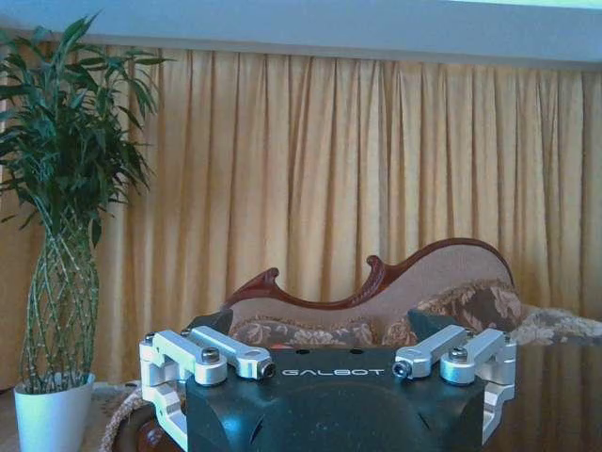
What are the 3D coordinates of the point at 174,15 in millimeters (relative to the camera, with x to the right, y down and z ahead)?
(-715, -1201, 2059)

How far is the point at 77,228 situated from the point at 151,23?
49.65 inches

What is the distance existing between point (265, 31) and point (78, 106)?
1141mm

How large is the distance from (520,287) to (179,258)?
2.449 meters

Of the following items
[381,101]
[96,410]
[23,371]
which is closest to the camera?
[23,371]

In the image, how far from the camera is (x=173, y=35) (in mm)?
2277

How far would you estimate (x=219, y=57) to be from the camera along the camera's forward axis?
8.455 feet

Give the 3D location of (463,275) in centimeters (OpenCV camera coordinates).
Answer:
(87.3, 24.4, 200.9)

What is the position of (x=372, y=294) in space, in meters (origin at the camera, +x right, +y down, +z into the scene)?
(0.385, 0.353, 2.057)

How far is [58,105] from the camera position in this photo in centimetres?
171.2

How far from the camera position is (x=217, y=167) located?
8.388 feet

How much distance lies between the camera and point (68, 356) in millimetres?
1819

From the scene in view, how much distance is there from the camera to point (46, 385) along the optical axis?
175.6 cm

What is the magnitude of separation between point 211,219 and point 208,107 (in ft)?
2.546

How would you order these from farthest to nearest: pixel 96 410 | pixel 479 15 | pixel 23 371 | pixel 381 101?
1. pixel 381 101
2. pixel 96 410
3. pixel 479 15
4. pixel 23 371

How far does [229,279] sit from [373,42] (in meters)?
1.797

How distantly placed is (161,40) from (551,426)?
9.121ft

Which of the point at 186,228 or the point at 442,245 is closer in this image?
the point at 442,245

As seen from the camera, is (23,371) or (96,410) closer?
(23,371)

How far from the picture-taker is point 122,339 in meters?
2.443

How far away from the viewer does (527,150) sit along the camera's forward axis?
2.748 metres

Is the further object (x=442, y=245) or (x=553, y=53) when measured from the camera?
(x=553, y=53)

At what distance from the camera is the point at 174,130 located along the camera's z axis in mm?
2536
